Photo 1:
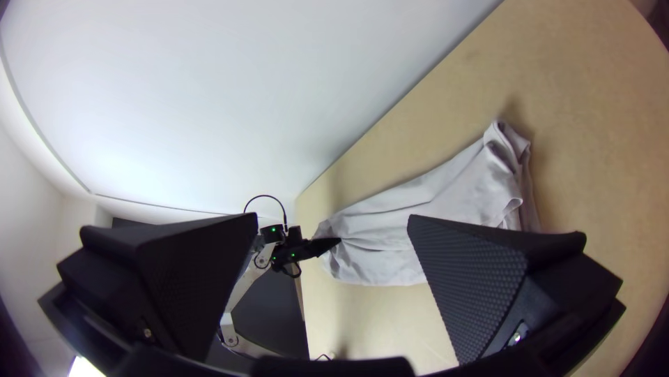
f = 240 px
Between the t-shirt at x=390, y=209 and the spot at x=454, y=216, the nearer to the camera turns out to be the spot at x=454, y=216.
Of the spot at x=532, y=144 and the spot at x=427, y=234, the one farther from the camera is the spot at x=532, y=144.
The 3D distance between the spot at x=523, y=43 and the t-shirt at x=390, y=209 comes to 40.9 centimeters.
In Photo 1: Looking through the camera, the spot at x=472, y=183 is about 32.1 centimeters away.
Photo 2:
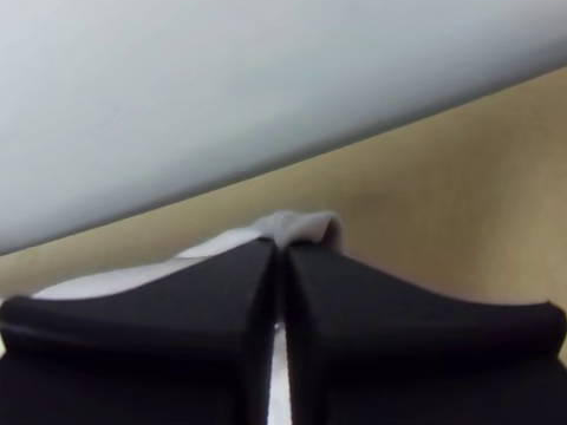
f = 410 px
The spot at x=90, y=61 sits 19.5 centimeters from the camera.
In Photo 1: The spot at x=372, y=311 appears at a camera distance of 48.0 centimeters.
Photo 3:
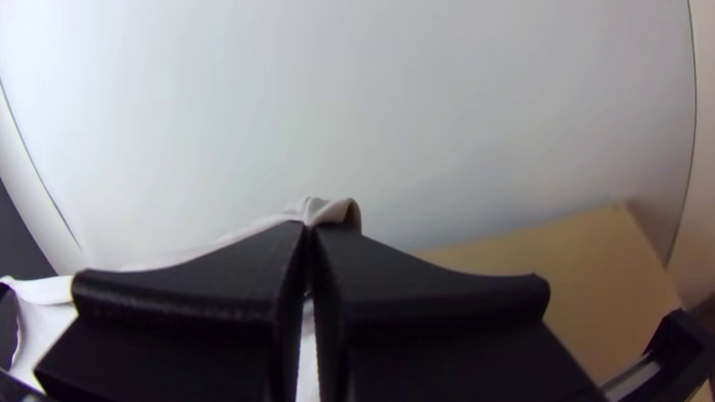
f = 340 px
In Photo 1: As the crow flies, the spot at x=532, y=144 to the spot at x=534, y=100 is 6.2 centimeters.
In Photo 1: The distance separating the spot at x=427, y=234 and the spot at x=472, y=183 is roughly 29.2 centimeters.
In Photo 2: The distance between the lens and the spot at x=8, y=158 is 25.7 centimeters.
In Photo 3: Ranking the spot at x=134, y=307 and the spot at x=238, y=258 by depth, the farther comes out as the spot at x=238, y=258.
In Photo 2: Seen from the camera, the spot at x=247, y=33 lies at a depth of 19.0 centimeters.
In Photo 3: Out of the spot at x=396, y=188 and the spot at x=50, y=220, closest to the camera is the spot at x=396, y=188.
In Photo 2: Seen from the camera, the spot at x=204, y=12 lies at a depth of 17.8 centimeters.
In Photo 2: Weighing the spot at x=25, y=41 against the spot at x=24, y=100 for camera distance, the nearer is the spot at x=25, y=41.
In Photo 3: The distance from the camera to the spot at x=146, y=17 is 47.4 centimeters.
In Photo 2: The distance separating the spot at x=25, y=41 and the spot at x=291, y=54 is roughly 15.1 centimeters.
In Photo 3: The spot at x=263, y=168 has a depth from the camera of 61.6 centimeters.
